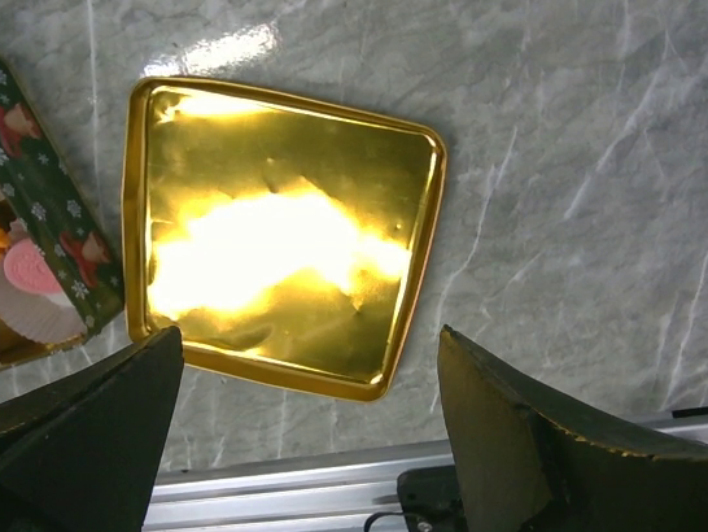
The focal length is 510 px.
[INFO] the lid near x=279, y=212 distance from viewpoint: 29.9 centimeters.
[INFO] true width of the lid near x=279, y=212: 18.3 centimeters.
